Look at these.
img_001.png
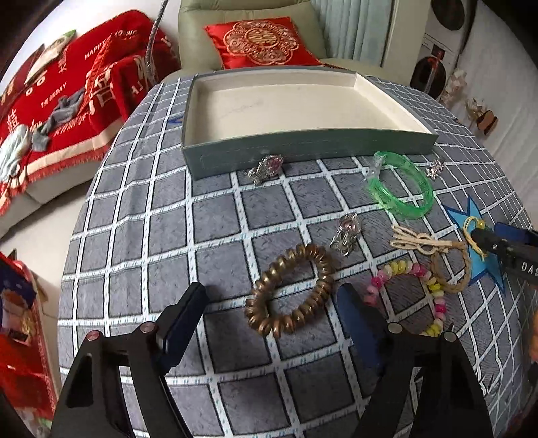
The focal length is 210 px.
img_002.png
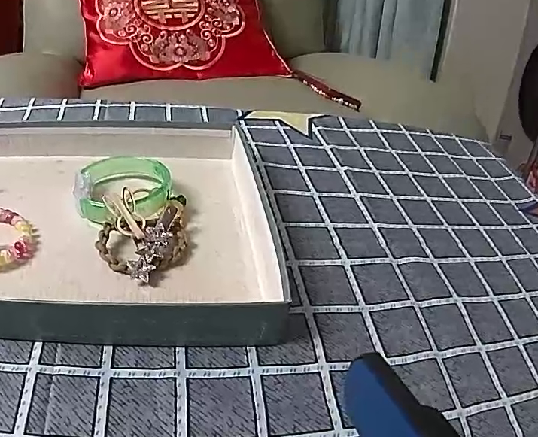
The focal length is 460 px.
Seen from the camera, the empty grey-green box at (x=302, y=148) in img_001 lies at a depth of 16.5 cm.
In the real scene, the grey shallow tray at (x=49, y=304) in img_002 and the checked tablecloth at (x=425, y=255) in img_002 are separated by 27.2 cm, point to point.
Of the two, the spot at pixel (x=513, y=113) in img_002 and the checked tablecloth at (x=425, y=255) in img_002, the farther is the spot at pixel (x=513, y=113) in img_002.
